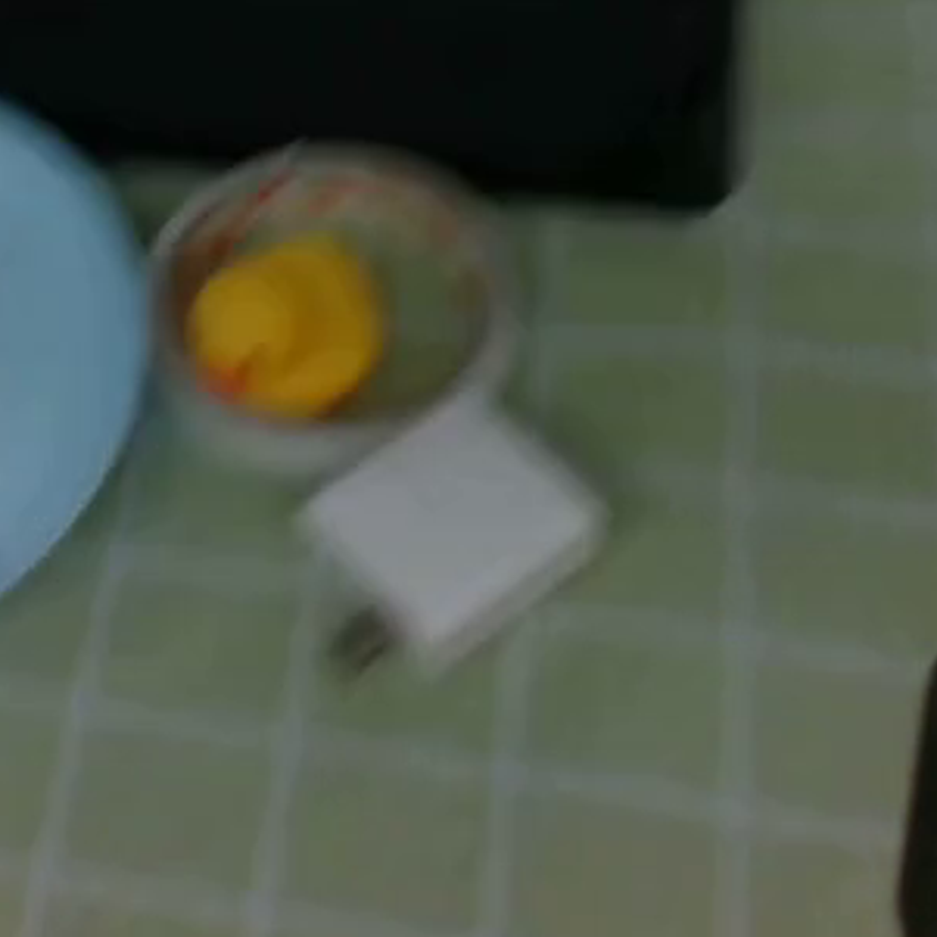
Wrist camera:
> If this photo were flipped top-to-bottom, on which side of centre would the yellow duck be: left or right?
left
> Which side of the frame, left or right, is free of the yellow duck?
right
